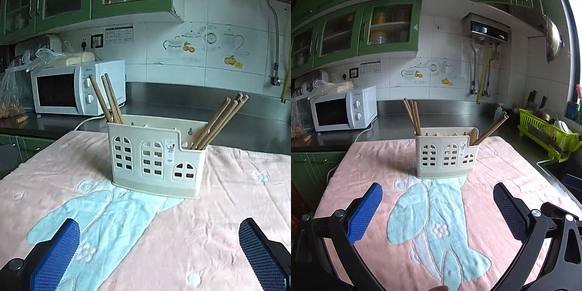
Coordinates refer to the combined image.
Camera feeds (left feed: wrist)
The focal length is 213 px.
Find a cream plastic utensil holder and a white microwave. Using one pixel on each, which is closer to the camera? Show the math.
Cream plastic utensil holder: at (155, 158), depth: about 40.0 cm
White microwave: at (77, 88), depth: about 86.7 cm
Depths: 40.0 < 86.7
Answer: cream plastic utensil holder
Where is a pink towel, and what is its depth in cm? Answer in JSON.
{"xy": [193, 273], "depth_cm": 27.6}
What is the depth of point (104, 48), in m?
1.115
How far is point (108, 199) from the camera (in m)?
0.421
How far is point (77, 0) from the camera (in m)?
0.727
